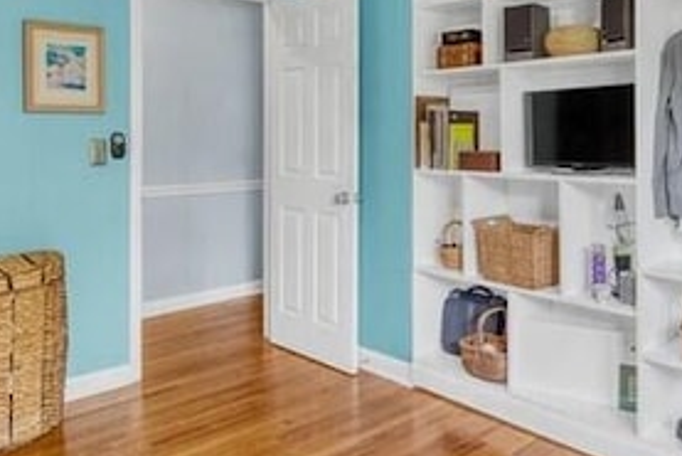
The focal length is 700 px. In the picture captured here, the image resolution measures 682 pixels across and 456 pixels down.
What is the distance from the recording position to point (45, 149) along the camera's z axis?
3536 mm

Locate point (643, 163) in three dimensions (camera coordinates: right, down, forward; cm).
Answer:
(115, -24, 250)

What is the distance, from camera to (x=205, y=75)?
5385 millimetres

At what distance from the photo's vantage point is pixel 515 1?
304 centimetres

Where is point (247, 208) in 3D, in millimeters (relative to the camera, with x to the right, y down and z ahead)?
(-693, -184, 5765)

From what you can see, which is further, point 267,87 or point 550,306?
point 267,87

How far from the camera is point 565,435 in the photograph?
9.30 ft

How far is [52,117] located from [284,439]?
1844mm

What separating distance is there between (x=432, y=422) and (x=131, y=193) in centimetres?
190

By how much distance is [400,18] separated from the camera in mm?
3480

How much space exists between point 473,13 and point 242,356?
2.31 meters

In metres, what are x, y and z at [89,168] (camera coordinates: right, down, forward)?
(-1.19, -0.31, 3.67)

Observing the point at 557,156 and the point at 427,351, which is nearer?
the point at 557,156

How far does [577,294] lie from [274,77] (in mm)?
2208

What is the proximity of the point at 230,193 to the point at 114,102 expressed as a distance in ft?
6.61

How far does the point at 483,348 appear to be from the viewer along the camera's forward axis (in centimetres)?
326

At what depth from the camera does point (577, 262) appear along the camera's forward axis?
2923mm

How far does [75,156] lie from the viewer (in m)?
3.62

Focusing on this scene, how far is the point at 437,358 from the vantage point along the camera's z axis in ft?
11.8

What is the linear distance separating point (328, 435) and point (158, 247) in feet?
8.53

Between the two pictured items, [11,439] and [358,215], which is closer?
[11,439]
